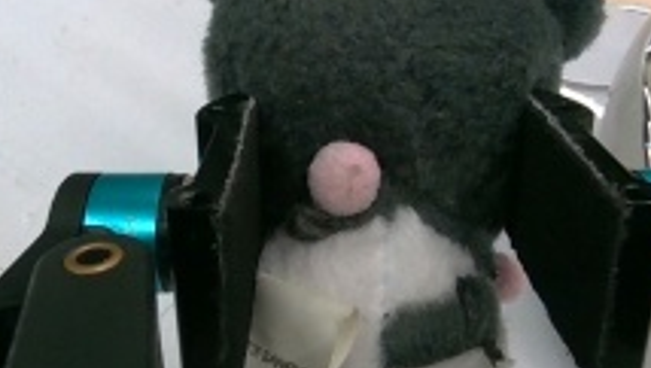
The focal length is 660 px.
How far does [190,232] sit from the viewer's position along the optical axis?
0.070 metres

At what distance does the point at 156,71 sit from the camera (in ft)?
1.026

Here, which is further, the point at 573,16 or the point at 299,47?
the point at 573,16

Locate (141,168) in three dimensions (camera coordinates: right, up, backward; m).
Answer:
(-0.080, 0.007, -0.288)

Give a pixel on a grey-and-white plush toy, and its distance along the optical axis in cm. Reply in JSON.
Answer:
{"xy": [390, 120], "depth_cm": 7.8}

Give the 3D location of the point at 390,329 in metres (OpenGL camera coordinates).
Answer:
(0.007, -0.016, -0.075)

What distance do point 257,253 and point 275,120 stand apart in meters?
0.017

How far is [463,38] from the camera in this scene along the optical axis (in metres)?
0.079

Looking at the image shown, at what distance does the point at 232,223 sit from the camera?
2.88 inches

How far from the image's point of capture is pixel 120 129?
0.298 meters

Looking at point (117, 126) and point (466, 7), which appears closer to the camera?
point (466, 7)

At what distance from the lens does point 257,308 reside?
0.085m

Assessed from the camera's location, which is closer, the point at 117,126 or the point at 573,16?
the point at 573,16

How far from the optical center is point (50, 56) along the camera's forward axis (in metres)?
0.329

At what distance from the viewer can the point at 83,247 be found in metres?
0.071

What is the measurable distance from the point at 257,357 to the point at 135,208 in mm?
24

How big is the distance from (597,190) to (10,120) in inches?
11.78

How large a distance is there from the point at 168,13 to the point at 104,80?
1.90 inches
